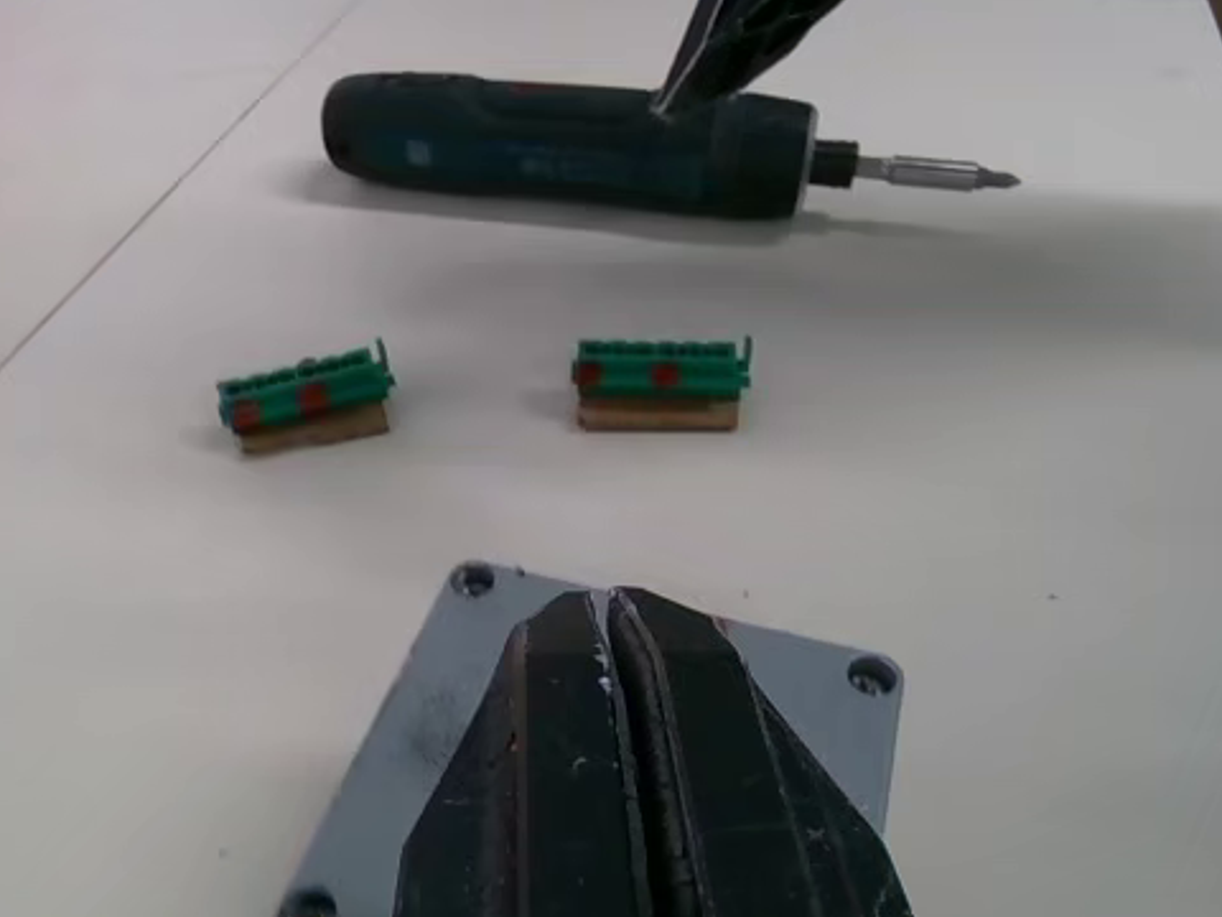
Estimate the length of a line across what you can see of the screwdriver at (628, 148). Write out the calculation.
Actual span ≈ 23.2 cm
Edges: (325, 128), (1008, 174)
Apparent span = √((1008 - 325)² + (174 - 128)²) = 685 px
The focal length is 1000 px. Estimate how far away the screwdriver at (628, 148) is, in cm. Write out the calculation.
Distance from the camera = focal length · actual span / apparent span = 1000 · 23.2 / 685 = 33.9 cm
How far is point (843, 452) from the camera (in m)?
0.262
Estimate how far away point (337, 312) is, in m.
0.317
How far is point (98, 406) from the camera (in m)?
0.293
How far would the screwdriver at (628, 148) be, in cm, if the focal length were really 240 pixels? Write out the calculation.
Distance from the camera = focal length · actual span / apparent span = 240 · 23.2 / 685 = 8.1 cm
